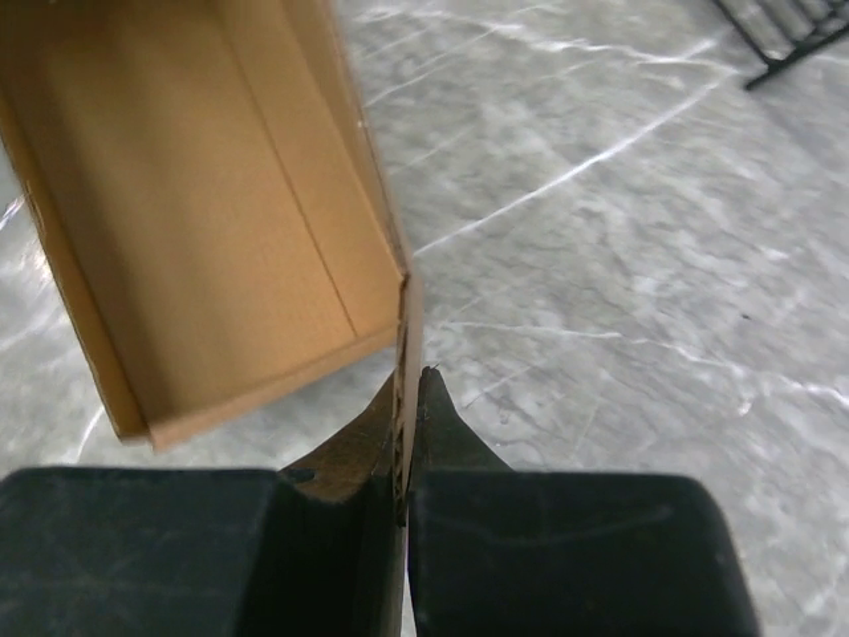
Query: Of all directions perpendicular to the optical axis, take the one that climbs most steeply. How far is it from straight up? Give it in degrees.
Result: 83°
